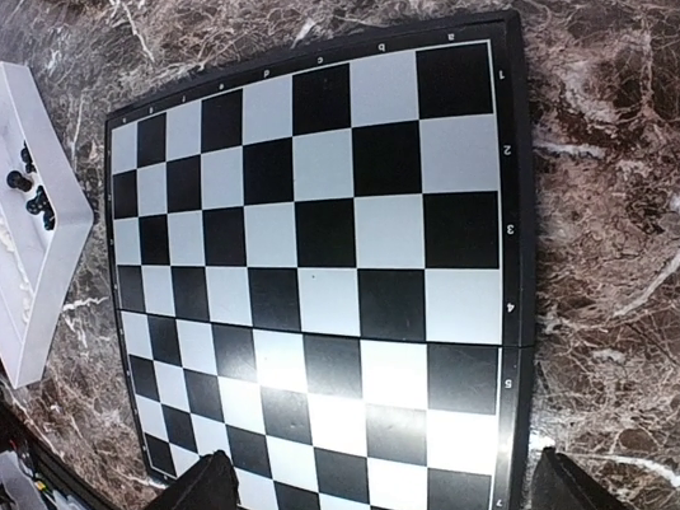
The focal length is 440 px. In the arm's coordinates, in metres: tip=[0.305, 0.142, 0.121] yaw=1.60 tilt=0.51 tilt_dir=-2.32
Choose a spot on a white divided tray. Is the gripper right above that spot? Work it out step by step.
White divided tray: pixel (31, 260)
Where the gripper would land: (466, 362)
Error right in the image ≈ -0.395 m
Error up in the image ≈ 0.032 m
Image right, in the arm's axes = (cos(yaw), sin(yaw)) = (cos(1.60), sin(1.60)) = (-0.029, 1.000)
Image up, in the arm's axes = (-sin(yaw), cos(yaw)) = (-1.000, -0.029)
Move = error right × image right + error up × image up = -0.395 × (-0.029, 1.000) + 0.032 × (-1.000, -0.029) = (-0.021, -0.396) m
Target = tip + move = (0.305, 0.142) + (-0.021, -0.396) = (0.284, -0.254) m
Length of the move = √((-0.021)² + (-0.396)²) = 0.397 m
Lined up (within 0.02 m)? 0.397 ≥ 0.02, so no
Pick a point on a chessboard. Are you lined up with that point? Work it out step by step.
Chessboard: pixel (322, 227)
Where the gripper would land: (466, 362)
Error right in the image ≈ -0.067 m
Error up in the image ≈ 0.057 m
Image right, in the arm's axes = (cos(yaw), sin(yaw)) = (cos(1.60), sin(1.60)) = (-0.029, 1.000)
Image up, in the arm's axes = (-sin(yaw), cos(yaw)) = (-1.000, -0.029)
Move = error right × image right + error up × image up = -0.067 × (-0.029, 1.000) + 0.057 × (-1.000, -0.029) = (-0.055, -0.069) m
Target = tip + move = (0.305, 0.142) + (-0.055, -0.069) = (0.250, 0.073) m
Length of the move = √((-0.055)² + (-0.069)²) = 0.088 m
Lined up (within 0.02 m)? 0.088 ≥ 0.02, so no
